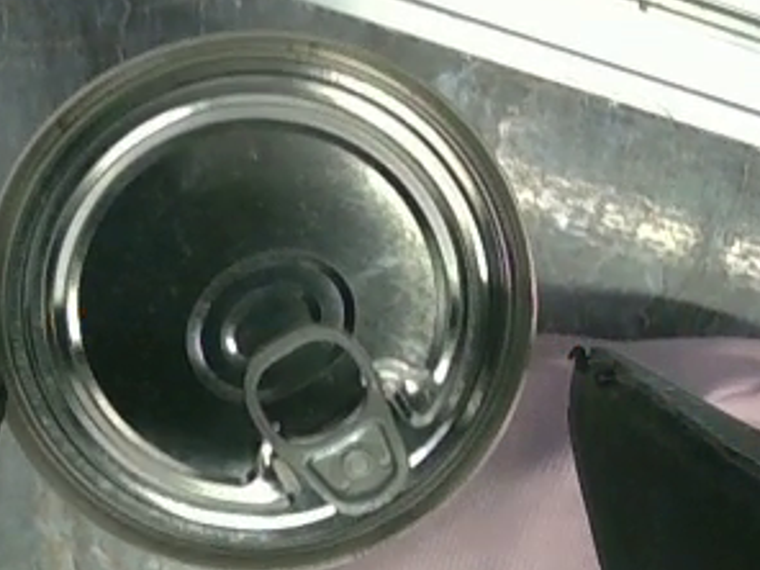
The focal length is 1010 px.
width check, the silver can vs 13cm: is it wider
No.

Depth of the silver can from the viewer in centimetres? Round it. Just the number.
15

